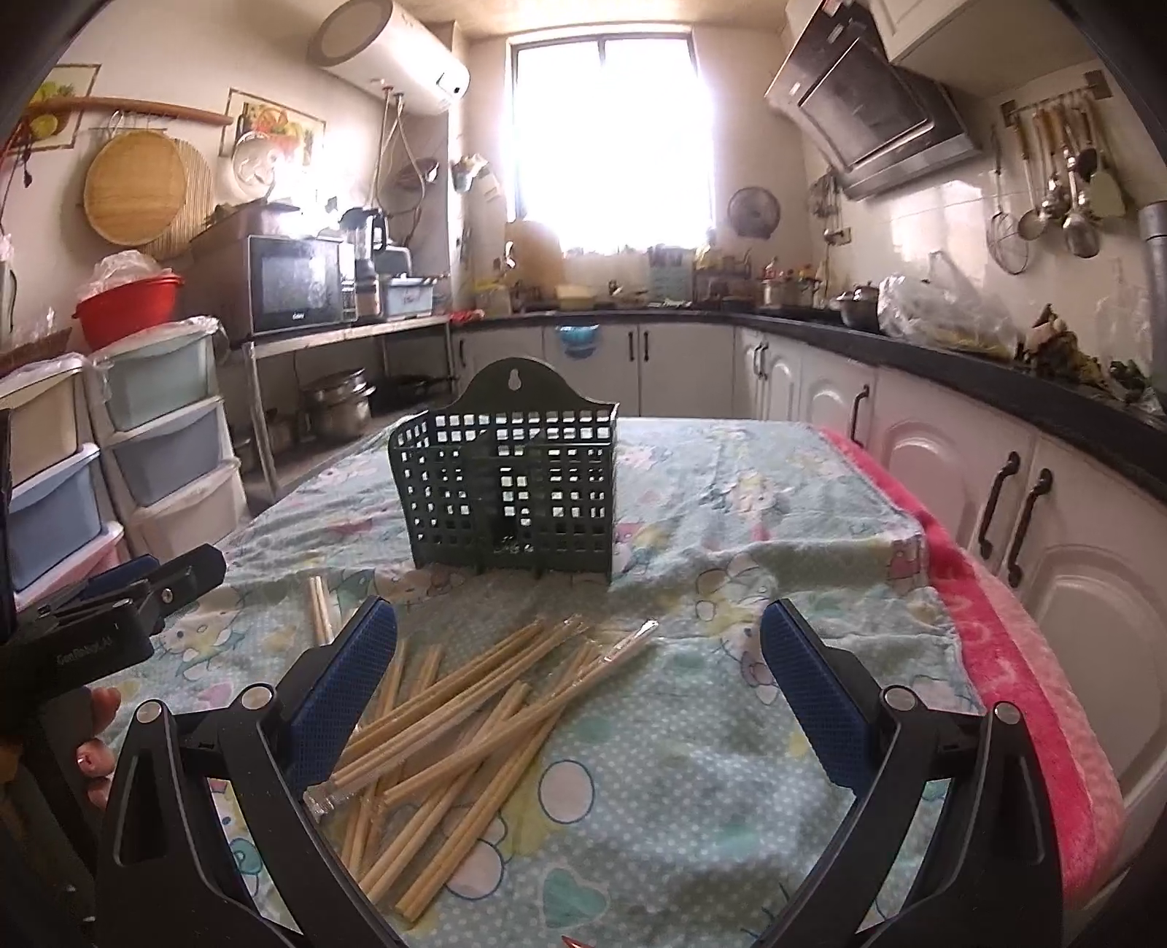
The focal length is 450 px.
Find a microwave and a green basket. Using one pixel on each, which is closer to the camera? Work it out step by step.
Microwave: pixel (265, 284), depth ≈ 83.7 cm
Green basket: pixel (504, 478), depth ≈ 34.0 cm
Depths: 34.0 < 83.7
Closer to the camera: green basket
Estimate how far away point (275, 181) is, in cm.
99.0
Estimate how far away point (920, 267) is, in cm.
103.9
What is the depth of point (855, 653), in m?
0.229
